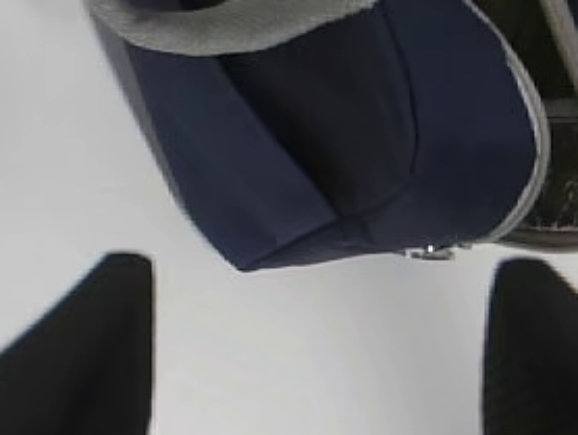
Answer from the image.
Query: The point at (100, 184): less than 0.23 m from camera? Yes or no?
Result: No.
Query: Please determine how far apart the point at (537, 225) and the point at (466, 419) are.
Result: 199 mm.
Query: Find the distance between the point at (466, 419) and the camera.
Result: 494 mm.
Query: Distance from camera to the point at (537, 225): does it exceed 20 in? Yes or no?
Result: No.
